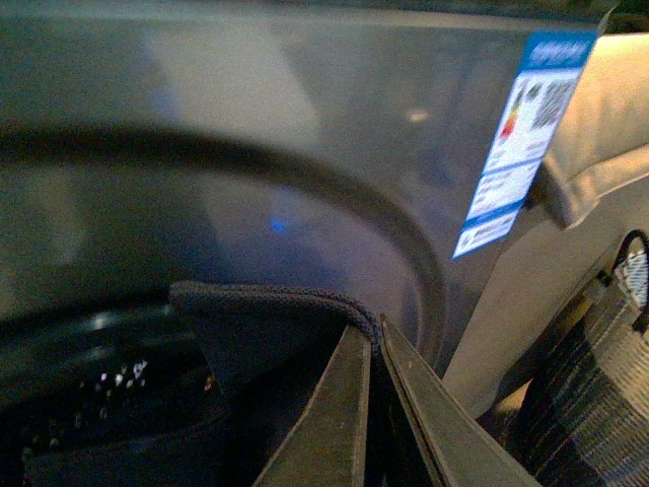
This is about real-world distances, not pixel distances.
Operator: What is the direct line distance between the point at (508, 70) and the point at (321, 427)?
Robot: About 18.1 cm
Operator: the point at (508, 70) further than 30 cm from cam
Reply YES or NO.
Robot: NO
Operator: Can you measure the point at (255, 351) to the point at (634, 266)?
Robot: About 65.1 cm
